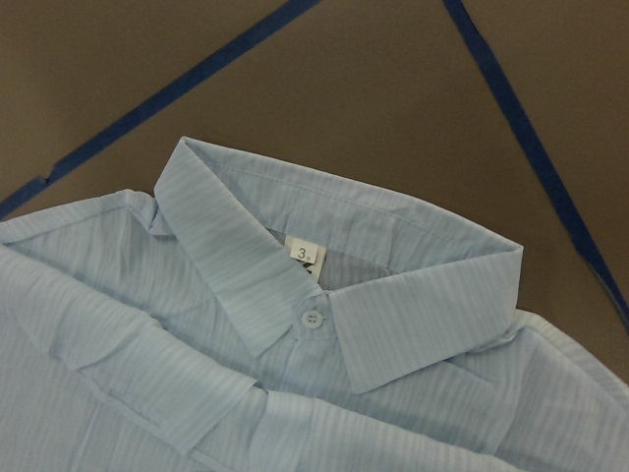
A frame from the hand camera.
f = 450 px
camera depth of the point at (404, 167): 25.3 cm
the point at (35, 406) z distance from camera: 28.2 cm
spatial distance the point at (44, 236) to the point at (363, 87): 21.7 cm
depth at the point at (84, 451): 27.5 cm
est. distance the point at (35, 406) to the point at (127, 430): 6.5 cm
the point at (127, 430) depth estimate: 26.8 cm
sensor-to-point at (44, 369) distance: 28.2 cm
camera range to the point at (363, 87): 25.2 cm
